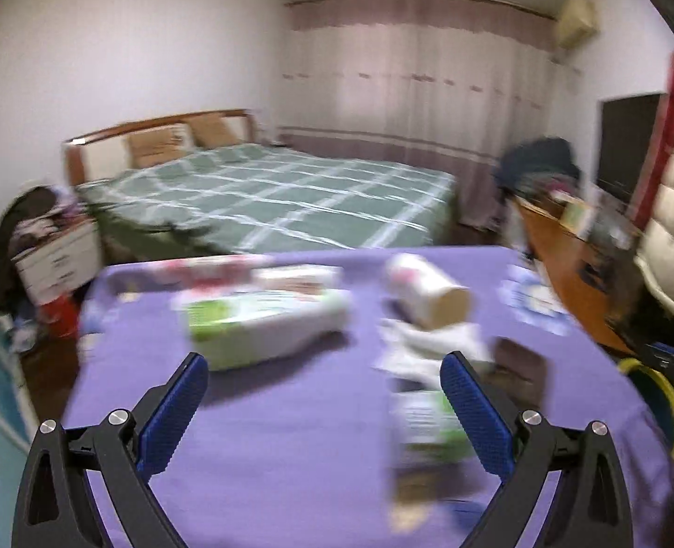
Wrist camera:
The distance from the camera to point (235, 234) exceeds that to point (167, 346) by 65.2 cm.
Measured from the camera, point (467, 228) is 275.3 cm away.
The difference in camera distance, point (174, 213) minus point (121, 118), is -44.3 cm.
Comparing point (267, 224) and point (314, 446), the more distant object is point (267, 224).
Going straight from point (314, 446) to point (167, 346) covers 17.3 cm.
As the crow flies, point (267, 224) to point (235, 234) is 12.5 cm.
